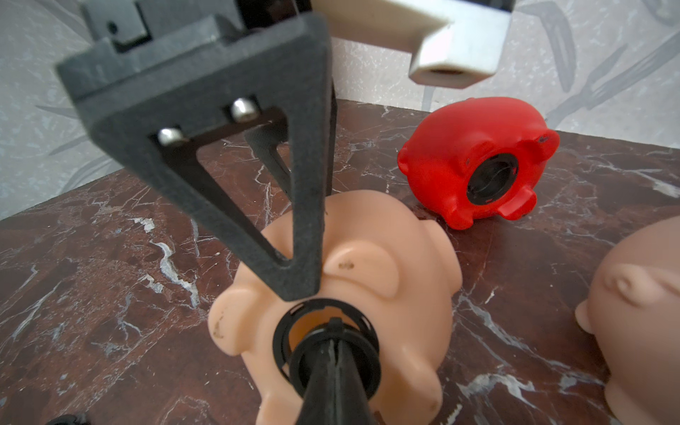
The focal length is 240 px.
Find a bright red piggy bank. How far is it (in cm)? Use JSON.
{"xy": [474, 159], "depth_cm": 17.6}
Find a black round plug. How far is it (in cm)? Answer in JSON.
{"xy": [302, 361], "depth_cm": 8.9}
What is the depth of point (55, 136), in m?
0.41
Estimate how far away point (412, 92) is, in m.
0.50
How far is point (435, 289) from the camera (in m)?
0.10
